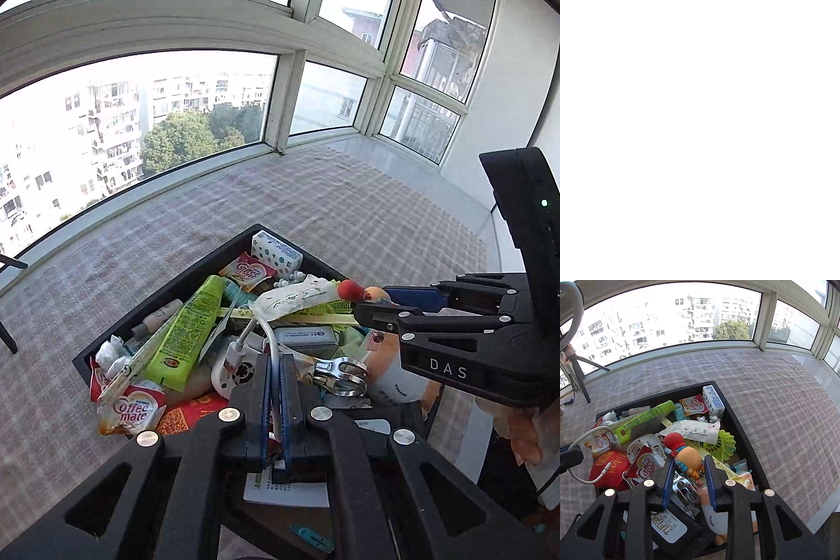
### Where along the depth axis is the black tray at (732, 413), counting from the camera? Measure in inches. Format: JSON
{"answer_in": 10.7}

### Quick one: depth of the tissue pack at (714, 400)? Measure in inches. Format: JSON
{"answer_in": 10.9}

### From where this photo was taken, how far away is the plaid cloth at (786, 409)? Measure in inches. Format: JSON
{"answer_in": 13.7}

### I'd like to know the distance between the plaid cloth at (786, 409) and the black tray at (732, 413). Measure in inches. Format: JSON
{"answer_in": 8.5}

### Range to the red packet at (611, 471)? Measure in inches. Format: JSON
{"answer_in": 6.7}

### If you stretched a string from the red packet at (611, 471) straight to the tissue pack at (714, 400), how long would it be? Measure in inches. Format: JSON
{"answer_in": 9.4}

